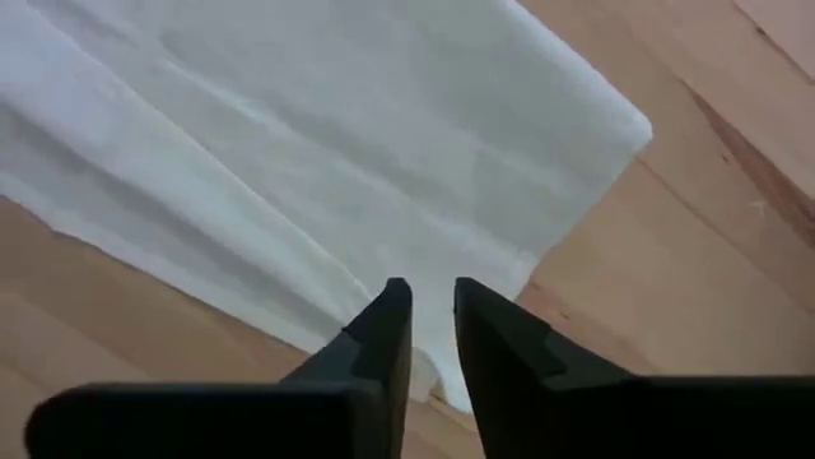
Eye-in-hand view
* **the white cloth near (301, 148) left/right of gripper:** Left
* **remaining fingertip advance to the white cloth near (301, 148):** 130 mm
